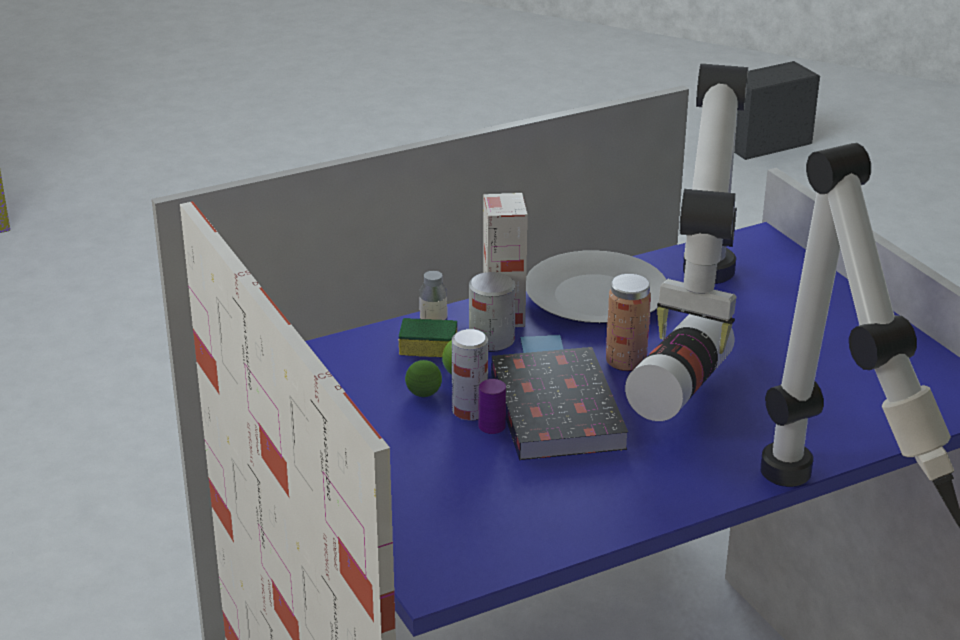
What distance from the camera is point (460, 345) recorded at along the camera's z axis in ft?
7.778

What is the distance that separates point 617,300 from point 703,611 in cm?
110.0

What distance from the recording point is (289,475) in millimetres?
2234

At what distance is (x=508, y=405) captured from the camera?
241.7cm

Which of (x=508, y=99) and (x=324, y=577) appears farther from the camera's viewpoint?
(x=508, y=99)

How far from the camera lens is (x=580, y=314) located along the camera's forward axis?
106.02 inches

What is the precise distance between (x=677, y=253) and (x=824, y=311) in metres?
0.747

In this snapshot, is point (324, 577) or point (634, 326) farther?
point (634, 326)

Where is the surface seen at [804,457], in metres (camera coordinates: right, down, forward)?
(0.461, 0.195, 2.301)

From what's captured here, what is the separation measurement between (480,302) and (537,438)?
0.992 ft

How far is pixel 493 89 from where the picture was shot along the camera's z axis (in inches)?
223.80

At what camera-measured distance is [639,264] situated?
9.218 feet

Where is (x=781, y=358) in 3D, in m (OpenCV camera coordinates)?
(0.482, 0.061, 2.589)

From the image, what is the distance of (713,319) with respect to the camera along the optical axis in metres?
2.420

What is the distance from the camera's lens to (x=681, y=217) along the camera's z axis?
2347 millimetres

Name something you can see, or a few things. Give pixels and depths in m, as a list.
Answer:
- bottle (433, 297): 2.625 m
- plate (585, 282): 2.787 m

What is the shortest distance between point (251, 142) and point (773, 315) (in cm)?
293.9

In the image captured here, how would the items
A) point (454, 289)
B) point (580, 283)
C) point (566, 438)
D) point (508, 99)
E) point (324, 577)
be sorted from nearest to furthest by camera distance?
point (324, 577), point (566, 438), point (580, 283), point (454, 289), point (508, 99)
